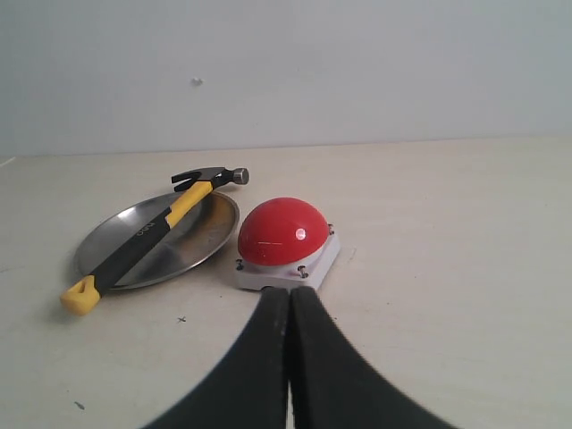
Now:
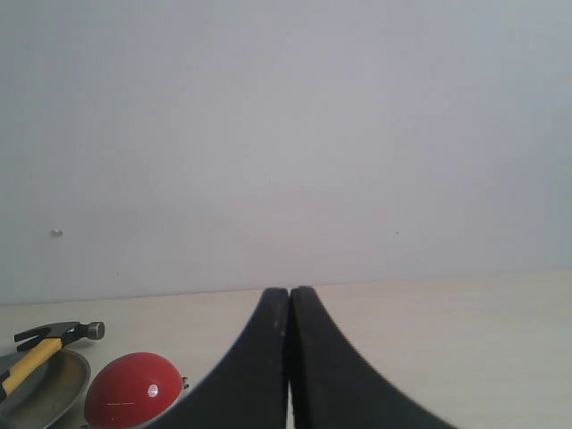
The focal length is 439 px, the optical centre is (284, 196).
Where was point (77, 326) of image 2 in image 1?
[223, 171]
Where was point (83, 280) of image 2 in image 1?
[224, 129]
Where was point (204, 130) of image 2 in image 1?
out of view
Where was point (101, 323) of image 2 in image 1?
[245, 170]
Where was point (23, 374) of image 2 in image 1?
[182, 212]
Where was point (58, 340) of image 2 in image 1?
[209, 183]
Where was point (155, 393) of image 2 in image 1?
[302, 236]
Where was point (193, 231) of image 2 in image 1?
[330, 76]
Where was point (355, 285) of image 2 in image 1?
[521, 138]
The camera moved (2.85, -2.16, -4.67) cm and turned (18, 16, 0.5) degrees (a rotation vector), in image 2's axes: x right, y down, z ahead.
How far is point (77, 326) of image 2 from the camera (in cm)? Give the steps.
Match in image 1: (223, 171)
Lens distortion: small
Corrected for the turn = (223, 171) rotated by (-18, -16, -0.5) degrees = (84, 318)
Disparity in y = 318 - 326 = -8 px, too small to triangulate
Depth by eye ≈ 59.9 cm
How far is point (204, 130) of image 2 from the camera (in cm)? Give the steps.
Match in image 1: out of view, so can't triangulate
Depth by eye ≈ 65.7 cm
